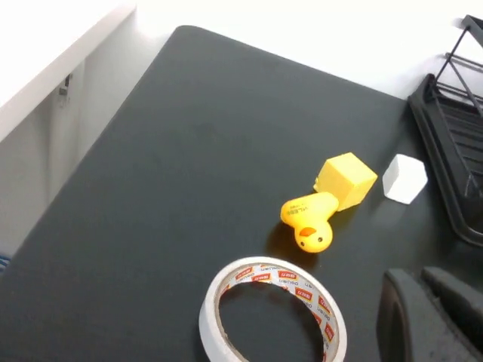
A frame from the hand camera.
> To move the white block at (404, 179) away from the middle of the image, do I slide it left or right?
1: right 2: left
1
> If the white block at (404, 179) were moved slightly rightward in the frame, would it get farther from the yellow duck at (307, 213) in the image?
1: no 2: yes
2
